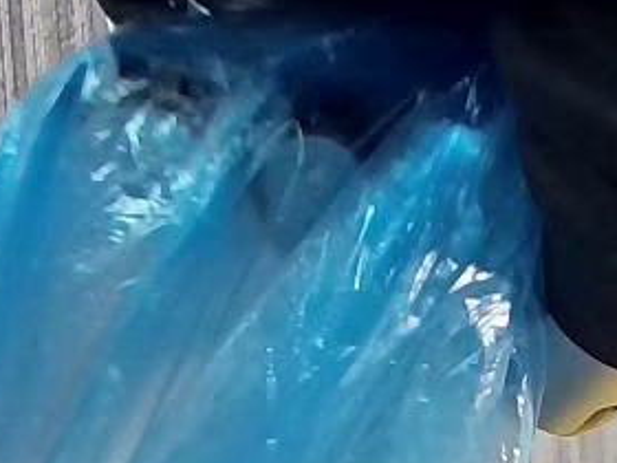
Q1. Depth estimate for the spot at pixel x=560, y=230, please. Tell me briefly.
A1. About 6.3 centimeters.

Q2. Of the two, the spot at pixel x=1, y=91 and the spot at pixel x=551, y=325, which one is farther back? Tell me briefly.
A2. The farther one is the spot at pixel x=1, y=91.

Q3. Which is at less depth: the spot at pixel x=27, y=56 or the spot at pixel x=604, y=84? Tell me briefly.
A3. The spot at pixel x=604, y=84 is nearer.

Q4. Give me the direct distance from the spot at pixel x=554, y=206 to the spot at pixel x=27, y=56. Tell me briefly.
A4. Around 73.1 centimeters, point to point.

Q5. The spot at pixel x=563, y=272 — depth? Tell me briefly.
A5. The depth is 6.5 centimeters.

